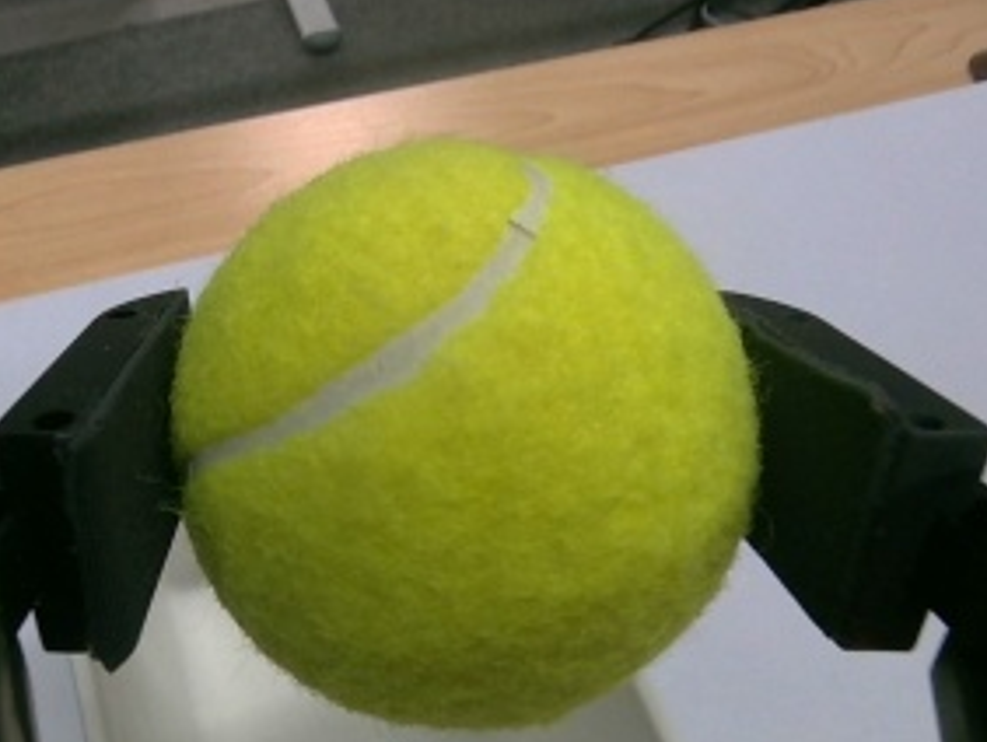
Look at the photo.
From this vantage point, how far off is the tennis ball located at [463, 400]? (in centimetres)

about 7 cm

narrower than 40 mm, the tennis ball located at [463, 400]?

no

